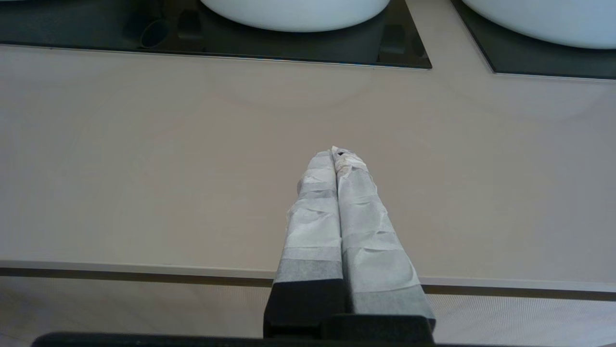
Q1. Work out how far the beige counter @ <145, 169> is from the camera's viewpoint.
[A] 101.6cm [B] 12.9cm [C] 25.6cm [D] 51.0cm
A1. [C] 25.6cm

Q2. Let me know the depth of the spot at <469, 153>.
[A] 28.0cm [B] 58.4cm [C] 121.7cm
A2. [A] 28.0cm

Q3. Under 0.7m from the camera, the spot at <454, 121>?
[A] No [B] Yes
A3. [B] Yes

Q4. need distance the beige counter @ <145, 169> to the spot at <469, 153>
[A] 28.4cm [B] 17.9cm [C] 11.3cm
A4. [A] 28.4cm

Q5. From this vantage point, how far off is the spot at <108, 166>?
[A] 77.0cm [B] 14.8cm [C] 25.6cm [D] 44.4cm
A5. [C] 25.6cm

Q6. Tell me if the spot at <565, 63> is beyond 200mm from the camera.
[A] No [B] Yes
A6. [B] Yes

